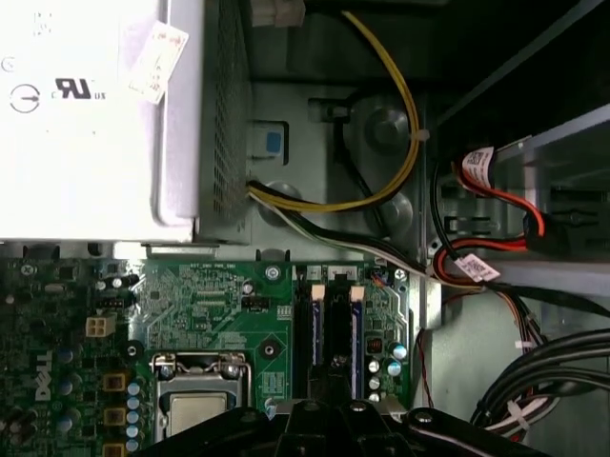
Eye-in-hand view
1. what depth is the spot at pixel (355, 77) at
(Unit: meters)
about 0.219 m
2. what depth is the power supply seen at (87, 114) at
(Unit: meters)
about 0.071 m
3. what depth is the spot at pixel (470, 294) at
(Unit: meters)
about 0.234 m
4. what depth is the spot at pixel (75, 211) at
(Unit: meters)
about 0.071 m
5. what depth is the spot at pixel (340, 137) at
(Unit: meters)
about 0.229 m
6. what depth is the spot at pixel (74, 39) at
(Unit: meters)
about 0.071 m
